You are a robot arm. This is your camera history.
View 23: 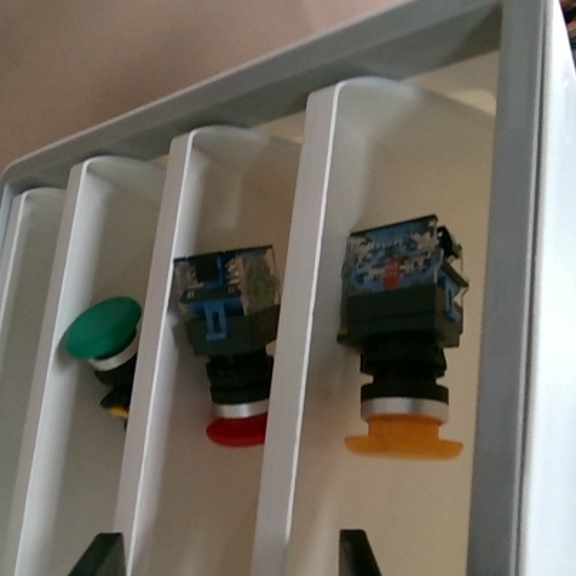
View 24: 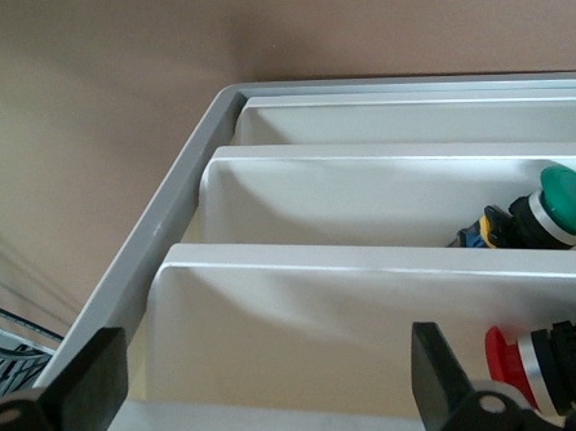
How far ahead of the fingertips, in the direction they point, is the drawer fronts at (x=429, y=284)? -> 2.4 centimetres
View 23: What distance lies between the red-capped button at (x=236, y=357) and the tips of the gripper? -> 7.9 centimetres
